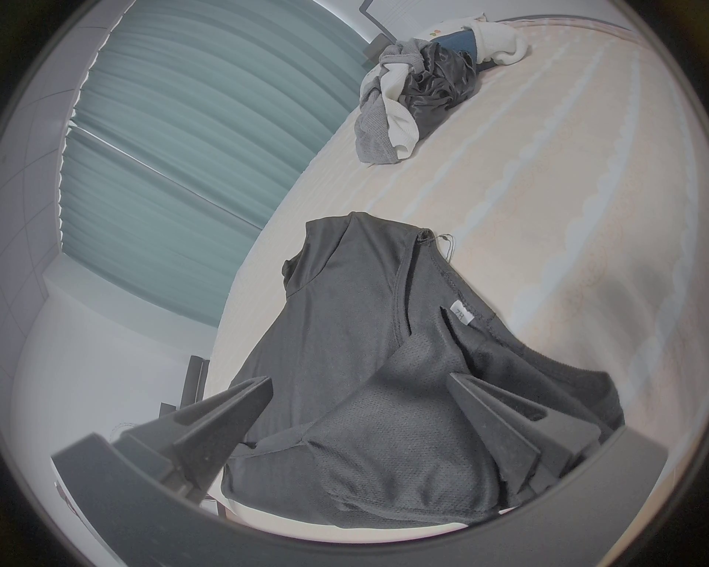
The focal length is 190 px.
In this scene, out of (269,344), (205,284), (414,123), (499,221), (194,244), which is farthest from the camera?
(205,284)

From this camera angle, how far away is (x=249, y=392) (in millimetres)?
69

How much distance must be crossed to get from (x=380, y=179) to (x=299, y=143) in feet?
4.634

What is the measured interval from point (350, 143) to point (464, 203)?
54.5cm

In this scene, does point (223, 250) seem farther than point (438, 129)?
Yes

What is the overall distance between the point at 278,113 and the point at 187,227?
1270 millimetres

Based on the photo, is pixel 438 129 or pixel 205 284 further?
pixel 205 284

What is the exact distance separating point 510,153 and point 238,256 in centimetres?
203.4

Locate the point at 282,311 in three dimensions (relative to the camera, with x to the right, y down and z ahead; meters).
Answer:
(-0.132, 0.051, 0.338)

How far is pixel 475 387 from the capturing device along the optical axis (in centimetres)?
6.8

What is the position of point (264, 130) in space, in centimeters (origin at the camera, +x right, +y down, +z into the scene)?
(-66.5, -114.7, 110.9)

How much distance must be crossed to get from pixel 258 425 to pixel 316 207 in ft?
1.556

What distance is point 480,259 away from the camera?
0.125 metres

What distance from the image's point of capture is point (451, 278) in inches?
5.27

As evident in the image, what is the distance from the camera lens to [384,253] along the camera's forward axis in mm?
192

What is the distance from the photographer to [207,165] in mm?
1127

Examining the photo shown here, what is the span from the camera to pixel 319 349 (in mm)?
216

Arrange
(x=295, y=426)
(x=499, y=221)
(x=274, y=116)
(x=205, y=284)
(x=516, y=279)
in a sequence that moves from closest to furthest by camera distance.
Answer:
(x=516, y=279) → (x=499, y=221) → (x=295, y=426) → (x=274, y=116) → (x=205, y=284)

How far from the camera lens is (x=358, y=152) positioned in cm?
32.2

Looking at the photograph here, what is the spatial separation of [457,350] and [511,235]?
0.301ft

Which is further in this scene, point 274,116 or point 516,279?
point 274,116

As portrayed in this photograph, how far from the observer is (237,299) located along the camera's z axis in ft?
2.738

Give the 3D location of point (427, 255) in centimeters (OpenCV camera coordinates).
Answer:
(6.4, -2.4, 15.8)
